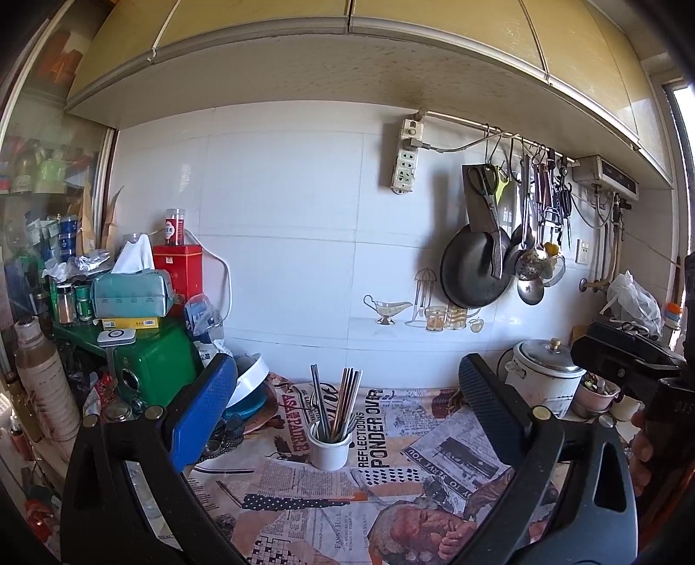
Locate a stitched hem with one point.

I can't spot any stitched hem.

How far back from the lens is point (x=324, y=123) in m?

Around 0.614 m.

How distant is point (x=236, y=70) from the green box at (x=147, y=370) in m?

0.658 m or so.

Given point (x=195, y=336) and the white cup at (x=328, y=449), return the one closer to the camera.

The white cup at (x=328, y=449), I think.

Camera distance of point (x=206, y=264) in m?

Depth: 0.669 m.

